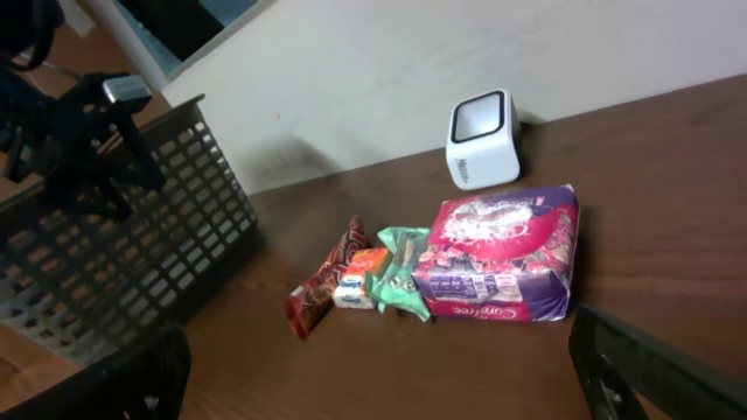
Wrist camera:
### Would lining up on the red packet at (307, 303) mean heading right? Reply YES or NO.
NO.

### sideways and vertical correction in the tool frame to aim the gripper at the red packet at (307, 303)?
Left 7.2 centimeters; down 20.2 centimeters.

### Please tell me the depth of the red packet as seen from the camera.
Around 42.3 centimeters.

